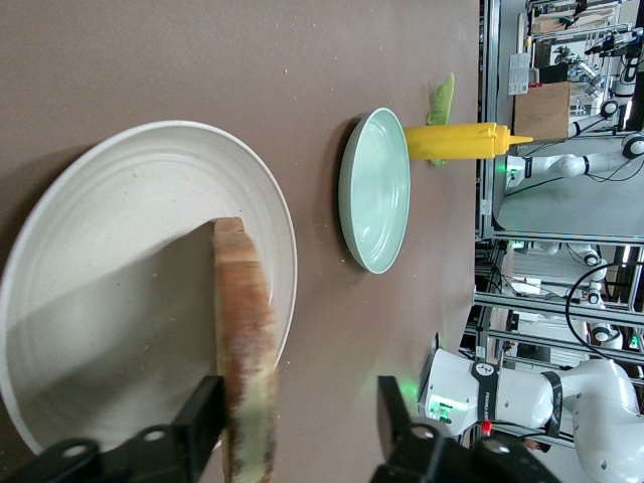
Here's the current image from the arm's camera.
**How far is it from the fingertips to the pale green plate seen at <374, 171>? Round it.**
My estimate: 37 cm.

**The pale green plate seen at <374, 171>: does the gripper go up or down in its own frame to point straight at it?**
The gripper should go up.

